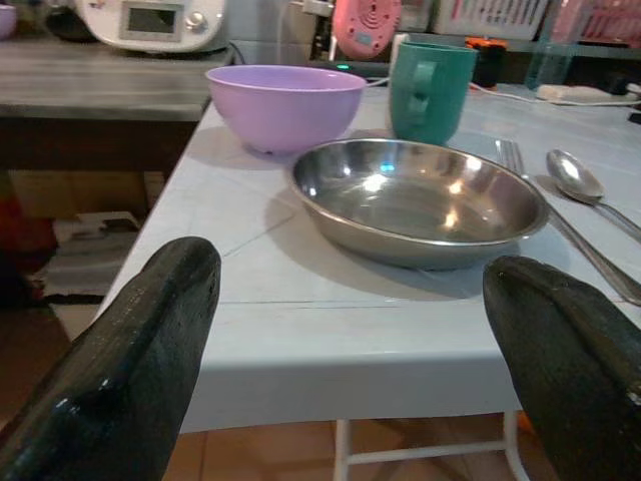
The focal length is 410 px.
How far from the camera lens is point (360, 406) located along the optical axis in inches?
6.81

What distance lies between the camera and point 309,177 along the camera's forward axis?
0.900 feet

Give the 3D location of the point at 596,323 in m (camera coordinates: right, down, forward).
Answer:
(0.045, 0.014, 0.067)

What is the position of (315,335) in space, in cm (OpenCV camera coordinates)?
(-0.4, 4.1, 17.2)

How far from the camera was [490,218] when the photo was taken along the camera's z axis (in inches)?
10.53

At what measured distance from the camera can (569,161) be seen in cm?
34.0

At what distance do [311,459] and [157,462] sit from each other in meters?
0.885

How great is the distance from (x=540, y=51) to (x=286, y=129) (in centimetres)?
73.6

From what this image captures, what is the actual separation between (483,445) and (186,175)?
74.8 centimetres

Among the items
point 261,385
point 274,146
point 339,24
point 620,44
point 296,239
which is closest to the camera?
point 261,385

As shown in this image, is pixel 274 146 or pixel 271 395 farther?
pixel 274 146

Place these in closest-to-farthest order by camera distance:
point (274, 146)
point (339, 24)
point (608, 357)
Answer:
point (608, 357)
point (274, 146)
point (339, 24)

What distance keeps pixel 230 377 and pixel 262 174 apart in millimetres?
196

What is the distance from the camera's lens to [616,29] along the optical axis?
86.0 cm

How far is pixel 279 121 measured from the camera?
0.322 metres

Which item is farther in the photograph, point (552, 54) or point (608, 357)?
point (552, 54)

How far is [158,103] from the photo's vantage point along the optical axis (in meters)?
0.510

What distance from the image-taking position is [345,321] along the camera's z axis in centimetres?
18.1

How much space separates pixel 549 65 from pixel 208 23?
0.680 metres

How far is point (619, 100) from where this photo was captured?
2.440 ft

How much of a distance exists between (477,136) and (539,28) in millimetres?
556

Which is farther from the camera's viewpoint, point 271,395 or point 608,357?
point 271,395

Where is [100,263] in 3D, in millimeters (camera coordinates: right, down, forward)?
(-514, 57, 934)
